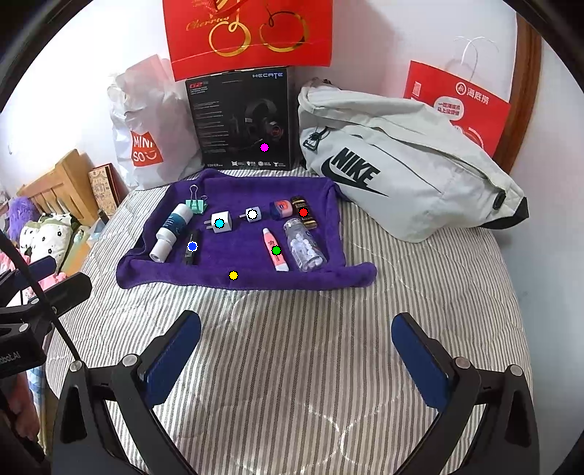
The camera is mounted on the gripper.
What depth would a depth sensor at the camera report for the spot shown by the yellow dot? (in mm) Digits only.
277

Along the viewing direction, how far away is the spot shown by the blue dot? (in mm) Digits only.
329

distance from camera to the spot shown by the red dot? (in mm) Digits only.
372

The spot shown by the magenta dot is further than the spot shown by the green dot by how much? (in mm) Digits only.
117

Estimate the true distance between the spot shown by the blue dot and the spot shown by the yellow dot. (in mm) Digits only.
107

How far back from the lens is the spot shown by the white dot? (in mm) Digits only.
358

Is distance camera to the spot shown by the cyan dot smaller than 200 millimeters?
Nope.

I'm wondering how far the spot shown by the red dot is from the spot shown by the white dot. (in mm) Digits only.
85

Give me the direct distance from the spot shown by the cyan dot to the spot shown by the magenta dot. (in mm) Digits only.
204

